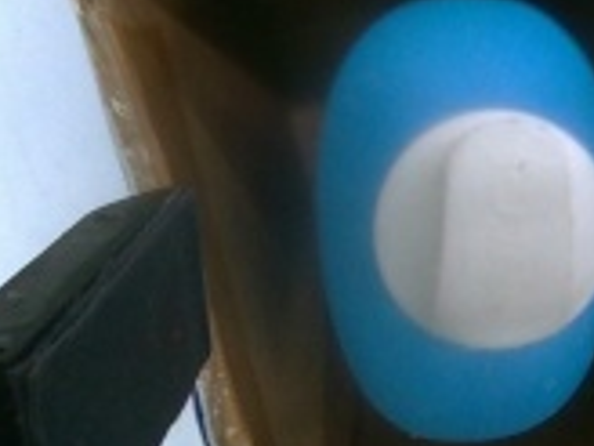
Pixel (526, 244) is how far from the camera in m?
0.111 metres
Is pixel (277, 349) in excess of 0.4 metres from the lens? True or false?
false
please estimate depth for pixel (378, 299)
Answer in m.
0.122 metres
